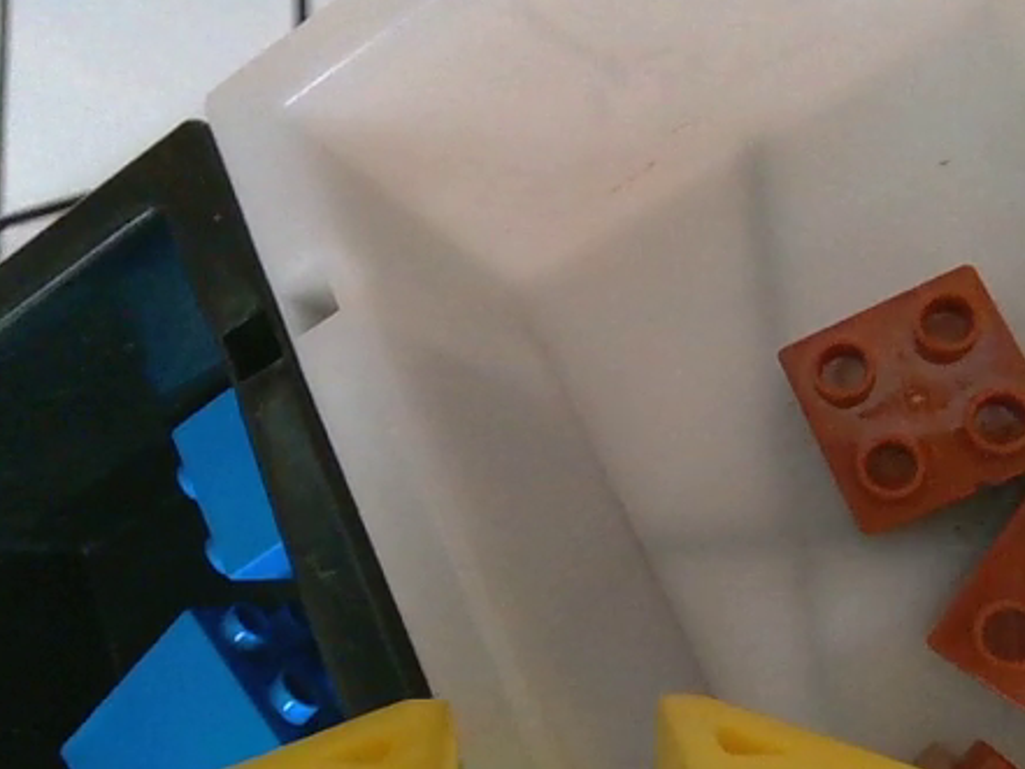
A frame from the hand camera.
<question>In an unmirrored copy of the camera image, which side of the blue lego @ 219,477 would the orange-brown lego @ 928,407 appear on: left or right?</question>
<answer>right</answer>
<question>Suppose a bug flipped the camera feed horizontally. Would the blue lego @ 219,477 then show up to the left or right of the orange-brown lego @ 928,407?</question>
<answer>right</answer>
